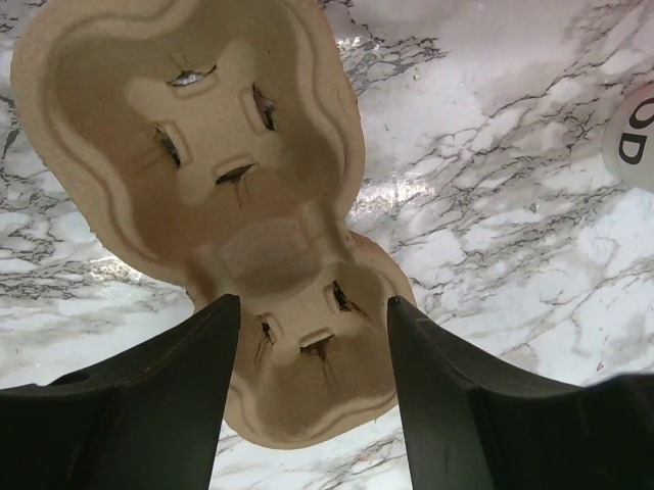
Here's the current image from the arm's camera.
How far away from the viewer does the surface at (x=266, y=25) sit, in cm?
I'd say 13.9 centimeters.
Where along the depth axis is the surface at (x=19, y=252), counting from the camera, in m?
Approximately 0.201 meters.
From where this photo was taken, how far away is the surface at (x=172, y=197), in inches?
Maybe 6.8 inches.
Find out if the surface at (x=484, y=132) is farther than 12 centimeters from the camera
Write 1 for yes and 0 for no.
1
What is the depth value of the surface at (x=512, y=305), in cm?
The depth is 29.3 centimeters.
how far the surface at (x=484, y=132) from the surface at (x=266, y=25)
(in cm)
Just about 14.8 centimeters.
